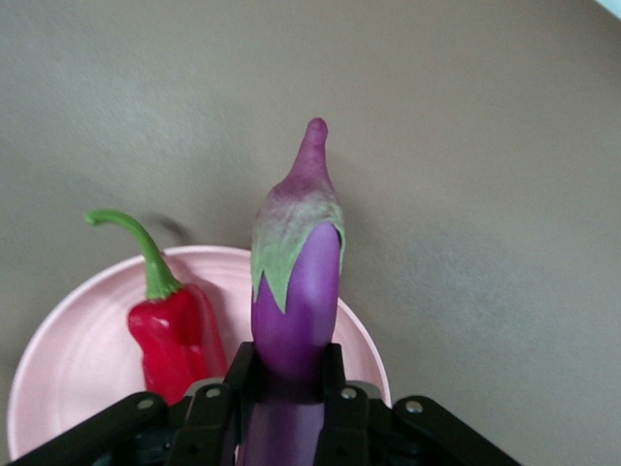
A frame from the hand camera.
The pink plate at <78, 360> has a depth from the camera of 7.8 in.
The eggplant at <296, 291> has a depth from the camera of 5.1 in.
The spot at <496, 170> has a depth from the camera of 8.9 in.
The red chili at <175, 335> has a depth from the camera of 6.7 in.
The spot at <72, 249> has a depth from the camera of 8.0 in.
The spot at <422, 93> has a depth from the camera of 8.5 in.
